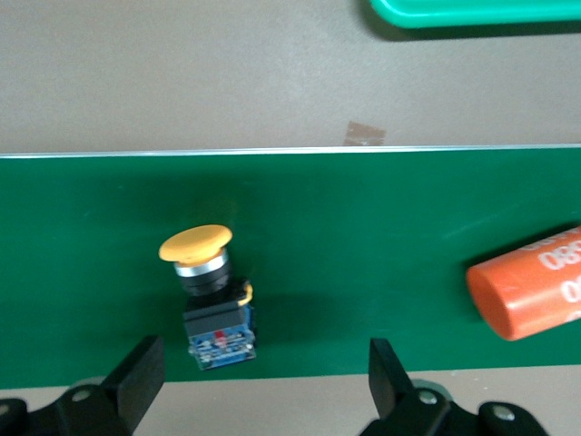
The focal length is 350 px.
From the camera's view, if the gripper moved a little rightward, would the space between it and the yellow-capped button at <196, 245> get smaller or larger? larger
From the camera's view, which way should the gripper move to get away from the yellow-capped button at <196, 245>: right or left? right
